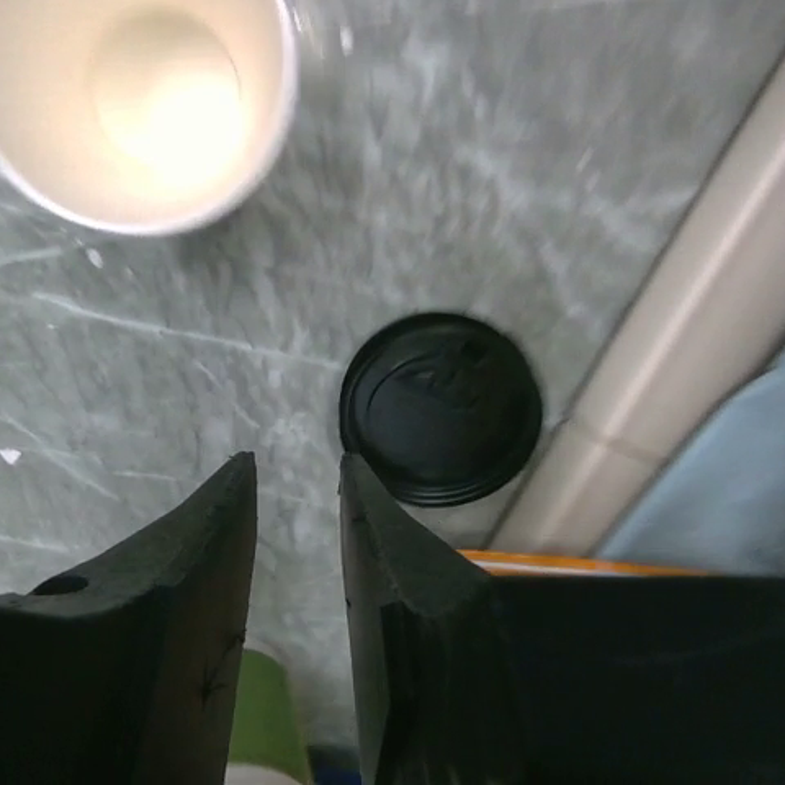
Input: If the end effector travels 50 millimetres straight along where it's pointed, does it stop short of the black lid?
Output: yes
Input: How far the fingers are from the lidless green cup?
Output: 195 millimetres
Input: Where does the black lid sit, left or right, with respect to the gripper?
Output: right
